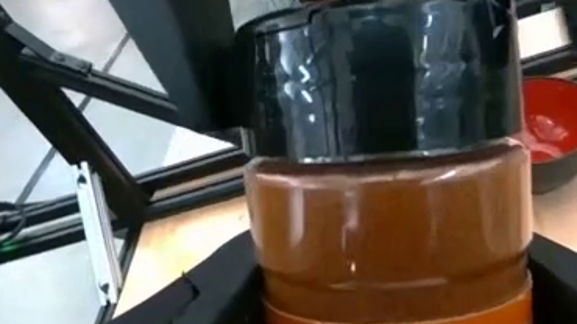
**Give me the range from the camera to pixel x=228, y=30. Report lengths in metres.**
Somewhere near 0.09 m.

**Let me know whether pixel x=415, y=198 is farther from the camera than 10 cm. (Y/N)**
N.

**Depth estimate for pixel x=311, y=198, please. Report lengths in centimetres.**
I'd say 6 cm.

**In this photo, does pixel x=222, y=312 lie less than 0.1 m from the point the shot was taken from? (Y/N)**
Y.

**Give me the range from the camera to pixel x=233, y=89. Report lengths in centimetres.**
Somewhere near 8 cm.

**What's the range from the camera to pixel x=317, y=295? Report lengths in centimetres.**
Roughly 7 cm.

